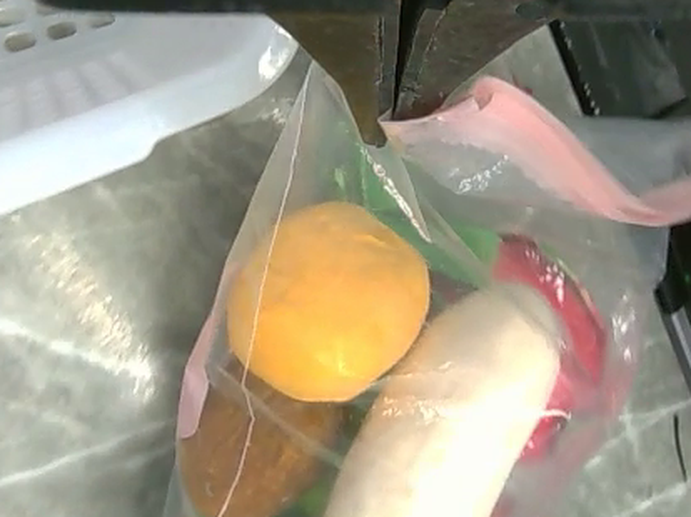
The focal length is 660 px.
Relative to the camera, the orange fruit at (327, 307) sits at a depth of nineteen centimetres.
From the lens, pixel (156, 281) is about twenty-nine centimetres away.
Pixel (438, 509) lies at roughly twenty centimetres from the camera.
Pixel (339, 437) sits twenty-two centimetres from the camera.
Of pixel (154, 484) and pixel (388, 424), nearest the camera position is pixel (388, 424).
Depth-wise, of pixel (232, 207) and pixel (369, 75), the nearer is pixel (369, 75).
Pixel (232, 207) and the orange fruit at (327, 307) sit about twelve centimetres from each other.
